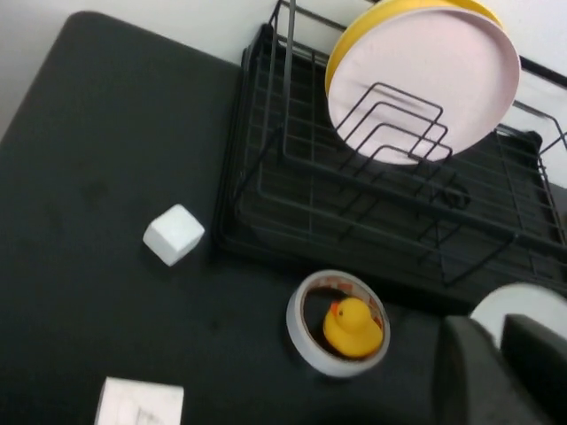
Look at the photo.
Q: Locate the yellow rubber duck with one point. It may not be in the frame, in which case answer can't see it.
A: <353, 326>
